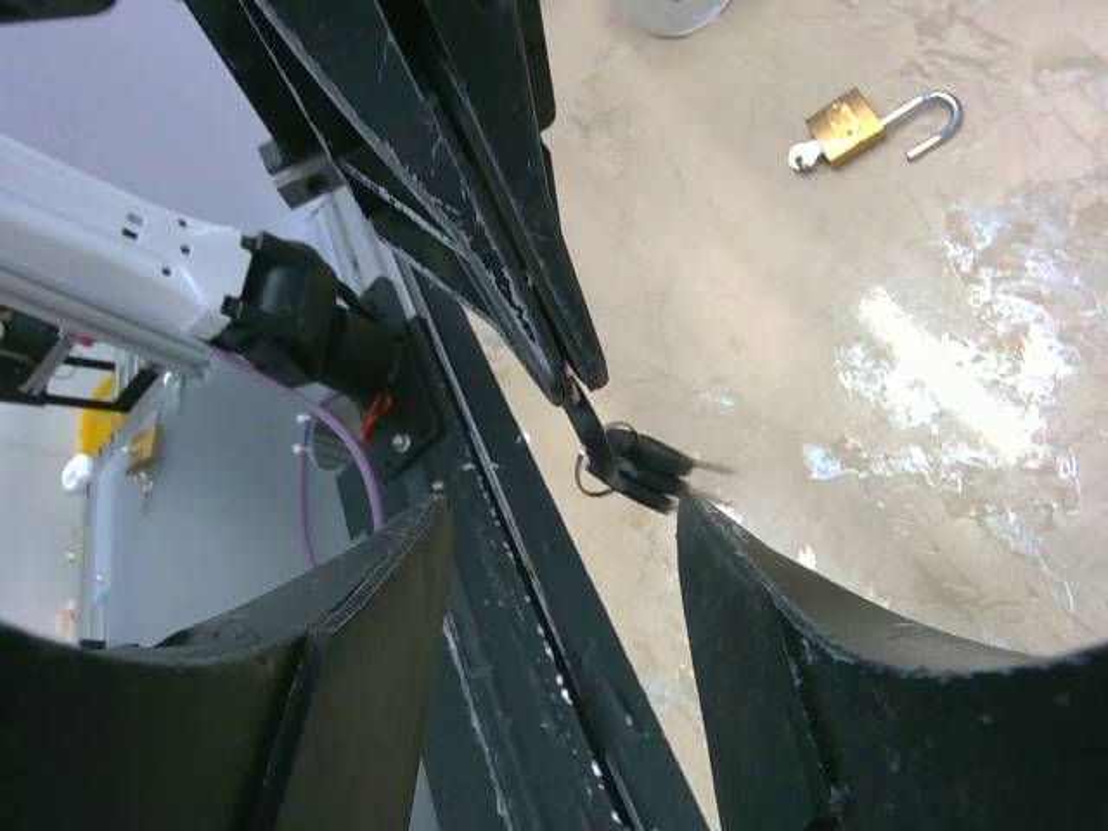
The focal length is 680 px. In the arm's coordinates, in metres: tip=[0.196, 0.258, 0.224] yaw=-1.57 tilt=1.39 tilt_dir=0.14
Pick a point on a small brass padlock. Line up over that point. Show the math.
Small brass padlock: pixel (843, 128)
Going straight down, the gripper lands at: (846, 638)
Error right in the picture ≈ 0.053 m
Error up in the picture ≈ 0.264 m
Picture right, in the arm's axes = (cos(yaw), sin(yaw)) = (cos(-1.57), sin(-1.57)) = (0.001, -1.000)
Picture up, in the arm's axes = (-sin(yaw), cos(yaw)) = (1.000, 0.001)
Move = error right · picture right + error up · picture up = 0.053 · (0.001, -1.000) + 0.264 · (1.000, 0.001) = (0.264, -0.053) m
Target = tip + move = (0.196, 0.258) + (0.264, -0.053) = (0.460, 0.205) m
Length of the move = √(0.264² + (-0.053)²) = 0.269 m
Lined up before moving (within 0.02 m)? 0.269 ≥ 0.02, so no
